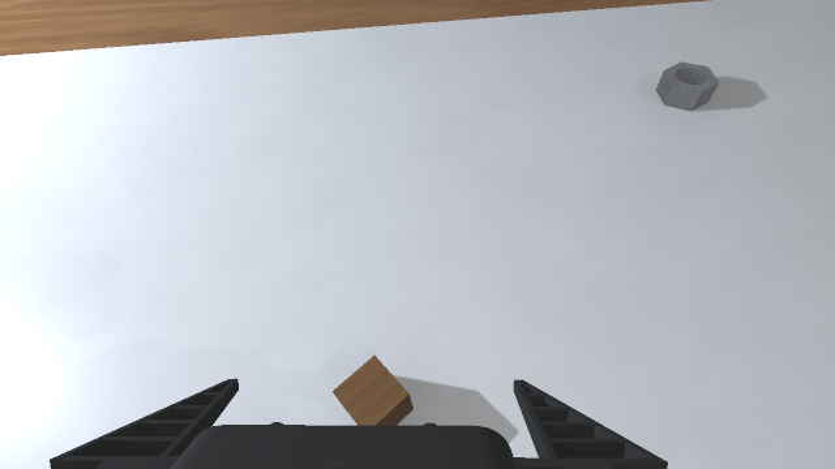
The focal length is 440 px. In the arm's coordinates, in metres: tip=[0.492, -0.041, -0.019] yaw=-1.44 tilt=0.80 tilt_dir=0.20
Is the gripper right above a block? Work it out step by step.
Block: pixel (373, 395)
Where the gripper would land if lowered straight down: (398, 434)
Gap right in the picture ≈ -0.009 m
Gap up in the picture ≈ 0.010 m
Picture right, in the arm's axes = (cos(yaw), sin(yaw)) = (cos(-1.44), sin(-1.44)) = (0.130, -0.991)
Picture up, in the arm's axes = (-sin(yaw), cos(yaw)) = (0.991, 0.130)
Move = gap right * picture right + gap up * picture up = -0.009 * (0.130, -0.991) + 0.010 * (0.991, 0.130) = (0.009, 0.010) m
Target = tip + move = (0.492, -0.041) + (0.009, 0.010) = (0.501, -0.031) m
Length of the move = sqrt(0.009^2 + 0.010^2) = 0.013 m
Lined up (within 0.02 m)? 0.013 < 0.02, so yes
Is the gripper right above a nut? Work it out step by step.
Nut: pixel (685, 93)
Where the gripper would land if lowered straight down: (398, 434)
Gap right in the picture ≈ 0.200 m
Gap up in the picture ≈ 0.219 m
Picture right, in the arm's axes = (cos(yaw), sin(yaw)) = (cos(-1.44), sin(-1.44)) = (0.130, -0.991)
Picture up, in the arm's axes = (-sin(yaw), cos(yaw)) = (0.991, 0.130)
Move = gap right * picture right + gap up * picture up = 0.200 * (0.130, -0.991) + 0.219 * (0.991, 0.130) = (0.243, -0.170) m
Target = tip + move = (0.492, -0.041) + (0.243, -0.170) = (0.735, -0.211) m
Length of the move = sqrt(0.243^2 + (-0.170)^2) = 0.297 m
Lined up (within 0.02 m)? 0.297 >= 0.02, so no
